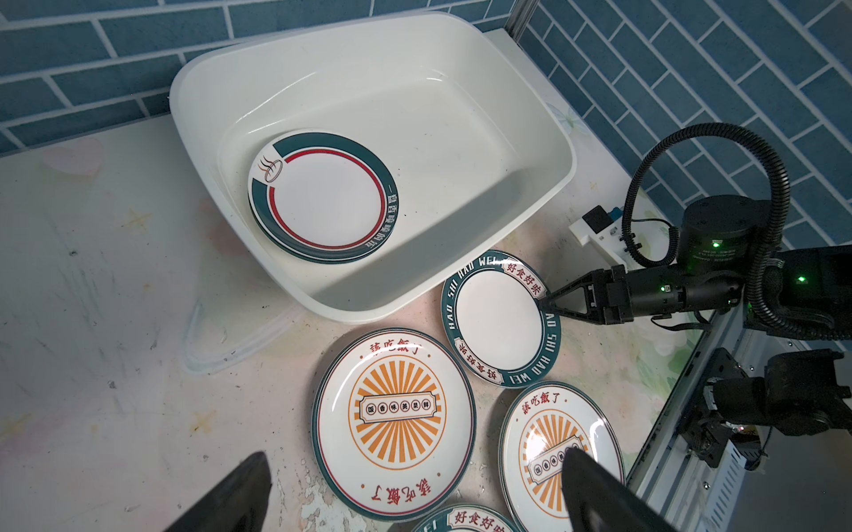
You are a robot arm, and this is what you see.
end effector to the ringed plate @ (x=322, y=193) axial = 31.6 cm
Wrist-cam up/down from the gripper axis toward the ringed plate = up
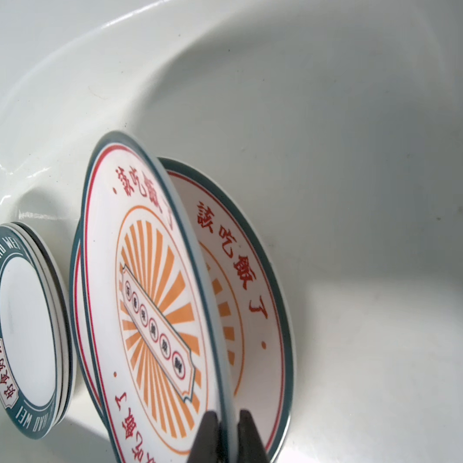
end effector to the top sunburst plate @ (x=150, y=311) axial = 6.2 cm
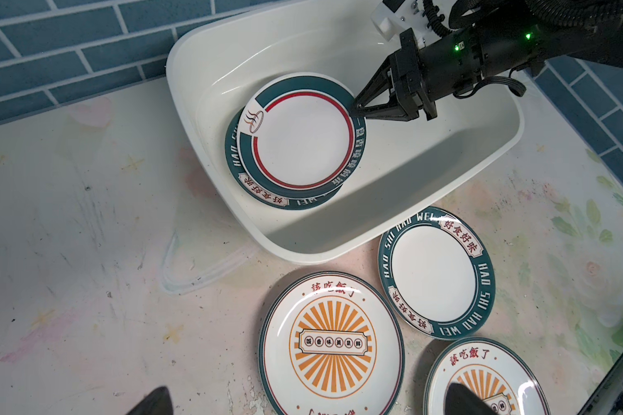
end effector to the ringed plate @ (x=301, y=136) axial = 35.5 cm
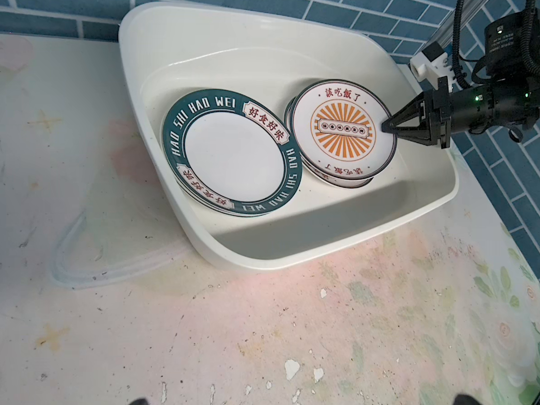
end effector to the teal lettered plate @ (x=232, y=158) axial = 32.8 cm
